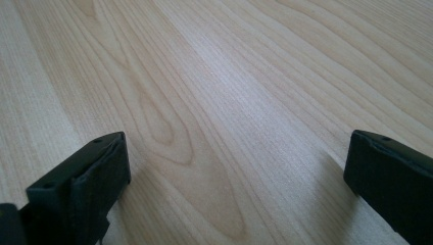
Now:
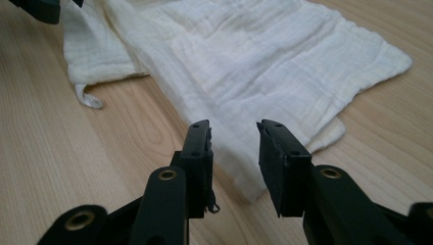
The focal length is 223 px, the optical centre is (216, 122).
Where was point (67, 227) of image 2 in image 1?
on the gripper
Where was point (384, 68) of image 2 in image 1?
out of view
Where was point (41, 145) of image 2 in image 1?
out of view
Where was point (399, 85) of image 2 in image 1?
out of view
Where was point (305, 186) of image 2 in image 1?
on the gripper
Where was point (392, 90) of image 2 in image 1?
out of view
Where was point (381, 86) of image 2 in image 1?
out of view
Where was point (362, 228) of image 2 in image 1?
on the gripper
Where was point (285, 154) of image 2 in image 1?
on the gripper
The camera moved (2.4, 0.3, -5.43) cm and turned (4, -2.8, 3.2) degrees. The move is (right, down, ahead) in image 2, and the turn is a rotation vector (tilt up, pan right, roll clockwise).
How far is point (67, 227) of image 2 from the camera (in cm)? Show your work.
Match in image 1: it moves with the camera, so can't triangulate
Depth by eye: about 5.1 cm
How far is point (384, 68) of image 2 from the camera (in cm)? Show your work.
Match in image 1: out of view, so can't triangulate
Depth by eye: about 17.7 cm
